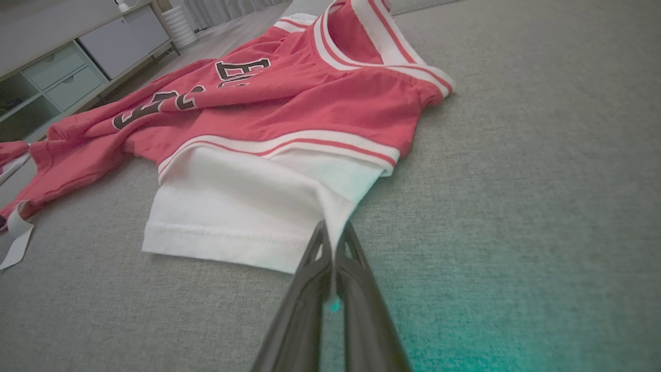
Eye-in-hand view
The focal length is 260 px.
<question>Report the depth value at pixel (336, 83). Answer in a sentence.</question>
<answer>The camera is separated from pixel (336, 83) by 15.9 centimetres.</answer>
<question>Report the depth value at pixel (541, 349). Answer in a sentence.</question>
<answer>The camera is separated from pixel (541, 349) by 7.7 centimetres.</answer>
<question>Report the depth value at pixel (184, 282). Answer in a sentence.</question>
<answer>The camera is separated from pixel (184, 282) by 12.7 centimetres.</answer>
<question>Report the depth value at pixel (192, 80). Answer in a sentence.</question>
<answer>The camera is separated from pixel (192, 80) by 28.4 centimetres.</answer>
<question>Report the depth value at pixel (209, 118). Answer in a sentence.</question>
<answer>The camera is separated from pixel (209, 118) by 19.7 centimetres.</answer>
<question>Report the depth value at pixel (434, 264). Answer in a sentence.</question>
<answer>The camera is separated from pixel (434, 264) by 10.0 centimetres.</answer>
